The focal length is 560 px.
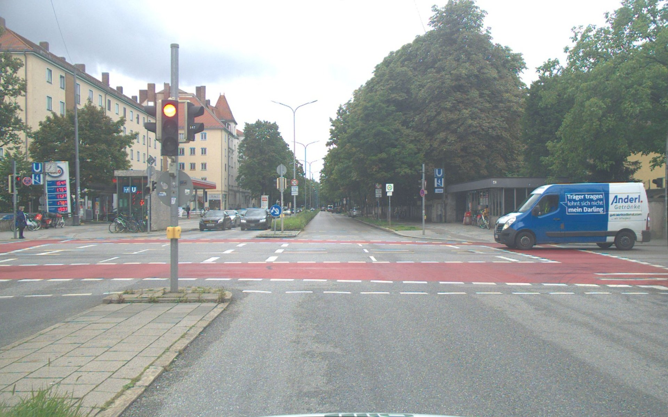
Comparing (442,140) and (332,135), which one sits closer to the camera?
(442,140)

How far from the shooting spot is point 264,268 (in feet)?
45.9

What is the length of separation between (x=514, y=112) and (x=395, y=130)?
1033 centimetres

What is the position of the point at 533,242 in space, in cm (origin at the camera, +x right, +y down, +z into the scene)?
(726, 131, 2102)

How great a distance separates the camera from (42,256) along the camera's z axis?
18.3 m

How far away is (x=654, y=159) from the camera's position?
32.7 m

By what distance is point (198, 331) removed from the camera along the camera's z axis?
6760 millimetres

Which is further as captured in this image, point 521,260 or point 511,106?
point 511,106

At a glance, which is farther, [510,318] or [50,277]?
[50,277]

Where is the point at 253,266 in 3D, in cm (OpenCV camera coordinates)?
(-222, 151, 1444)

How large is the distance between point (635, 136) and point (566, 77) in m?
4.37

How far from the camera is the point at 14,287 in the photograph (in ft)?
37.1

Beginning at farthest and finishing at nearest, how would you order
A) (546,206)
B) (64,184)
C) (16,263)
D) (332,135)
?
(332,135) → (64,184) → (546,206) → (16,263)

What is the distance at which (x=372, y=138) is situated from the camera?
46084 millimetres

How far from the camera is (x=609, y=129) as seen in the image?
27753 millimetres

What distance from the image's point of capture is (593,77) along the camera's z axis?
27031 millimetres

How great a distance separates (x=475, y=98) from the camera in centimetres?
4583

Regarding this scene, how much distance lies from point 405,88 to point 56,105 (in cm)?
3812

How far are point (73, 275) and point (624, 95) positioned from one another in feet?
77.9

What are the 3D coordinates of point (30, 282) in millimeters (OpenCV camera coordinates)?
(-6667, 1596, 12112)

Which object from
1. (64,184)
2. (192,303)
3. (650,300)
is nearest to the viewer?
(192,303)

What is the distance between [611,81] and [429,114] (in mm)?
21999

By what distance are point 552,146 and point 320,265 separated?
21719 millimetres
